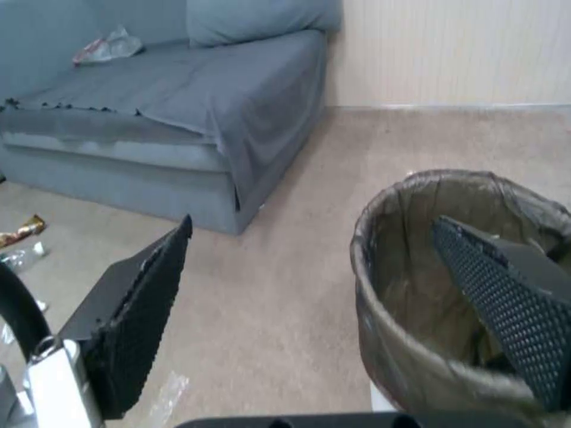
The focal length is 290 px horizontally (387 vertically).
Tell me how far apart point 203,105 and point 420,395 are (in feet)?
2.09

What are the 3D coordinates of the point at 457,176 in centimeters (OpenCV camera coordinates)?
(25.6, -4.6, 43.1)

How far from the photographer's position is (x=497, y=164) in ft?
2.95

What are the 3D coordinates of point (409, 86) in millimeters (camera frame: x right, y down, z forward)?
(531, -421, 1245)

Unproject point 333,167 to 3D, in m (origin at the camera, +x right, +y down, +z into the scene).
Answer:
(0.172, -0.133, 1.058)

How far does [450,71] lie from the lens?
3.784ft

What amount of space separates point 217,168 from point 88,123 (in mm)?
502

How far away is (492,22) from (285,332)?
1.10 metres

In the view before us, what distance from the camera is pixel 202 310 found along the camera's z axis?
27.35 inches

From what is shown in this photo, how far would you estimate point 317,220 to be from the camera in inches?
34.09

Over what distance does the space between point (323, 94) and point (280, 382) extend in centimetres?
97.8

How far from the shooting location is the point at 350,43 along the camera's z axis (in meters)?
1.26

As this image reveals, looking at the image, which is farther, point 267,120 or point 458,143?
point 458,143

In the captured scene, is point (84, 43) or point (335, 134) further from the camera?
point (84, 43)

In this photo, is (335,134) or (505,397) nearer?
(505,397)

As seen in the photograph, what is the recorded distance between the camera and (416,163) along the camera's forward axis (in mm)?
988

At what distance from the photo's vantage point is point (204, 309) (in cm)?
69.4

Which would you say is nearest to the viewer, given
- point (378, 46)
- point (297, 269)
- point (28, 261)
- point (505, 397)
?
point (505, 397)

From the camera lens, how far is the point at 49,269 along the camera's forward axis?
0.91 metres

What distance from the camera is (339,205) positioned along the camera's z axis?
2.939 ft

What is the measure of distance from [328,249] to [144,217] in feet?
2.20

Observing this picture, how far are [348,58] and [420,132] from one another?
16.20 inches

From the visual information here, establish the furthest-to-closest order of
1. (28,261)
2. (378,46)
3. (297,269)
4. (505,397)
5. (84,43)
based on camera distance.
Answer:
(84,43) > (378,46) > (28,261) > (297,269) > (505,397)
